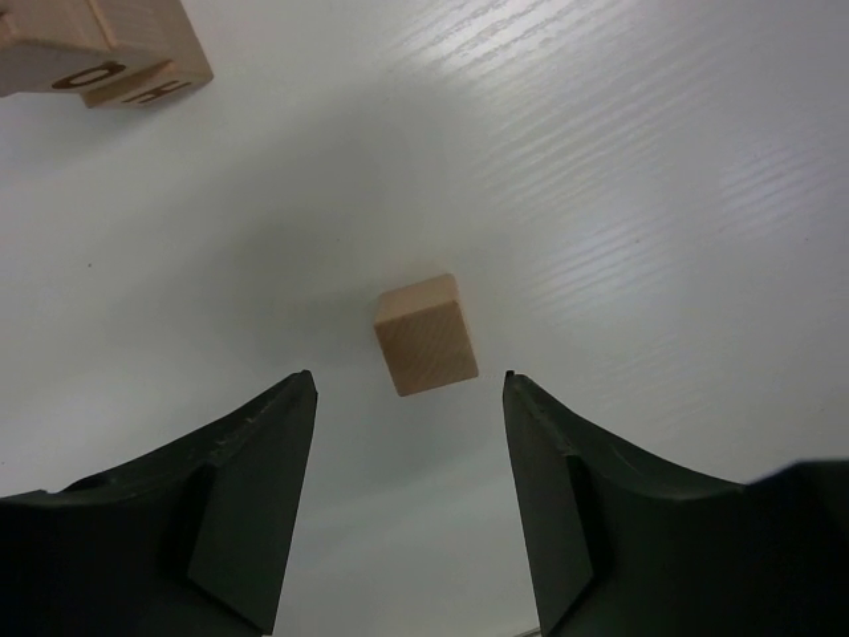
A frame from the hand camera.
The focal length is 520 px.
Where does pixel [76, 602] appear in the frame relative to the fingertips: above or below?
Pixel [76, 602] appears below the fingertips in the frame.
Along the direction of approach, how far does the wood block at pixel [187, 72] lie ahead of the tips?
Still 0.074 m.
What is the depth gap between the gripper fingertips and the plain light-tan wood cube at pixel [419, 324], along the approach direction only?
Around 0.029 m to go.
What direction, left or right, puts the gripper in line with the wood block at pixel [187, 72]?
I'd say left.
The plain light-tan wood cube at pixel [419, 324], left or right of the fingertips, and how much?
Roughly 0.004 m right.
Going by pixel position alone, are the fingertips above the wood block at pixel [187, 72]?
No.
